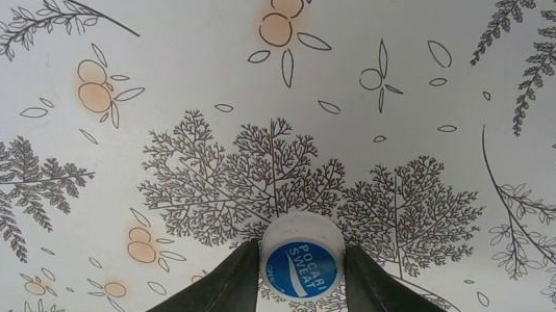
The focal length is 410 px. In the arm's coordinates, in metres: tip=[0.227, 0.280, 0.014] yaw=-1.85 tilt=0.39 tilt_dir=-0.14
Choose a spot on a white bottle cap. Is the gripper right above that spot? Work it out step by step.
White bottle cap: pixel (302, 247)
Where the gripper would land: (301, 251)
Error right in the image ≈ 0.002 m
Error up in the image ≈ 0.008 m
Image right, in the arm's axes = (cos(yaw), sin(yaw)) = (cos(-1.85), sin(-1.85)) = (-0.276, -0.961)
Image up, in the arm's axes = (-sin(yaw), cos(yaw)) = (0.961, -0.276)
Move = error right × image right + error up × image up = 0.002 × (-0.276, -0.961) + 0.008 × (0.961, -0.276) = (0.007, -0.004) m
Goal = tip + move = (0.227, 0.280) + (0.007, -0.004) = (0.234, 0.276) m
Length of the move = √(0.007² + (-0.004)²) = 0.008 m
Lined up (within 0.02 m)? 0.008 < 0.02, so yes
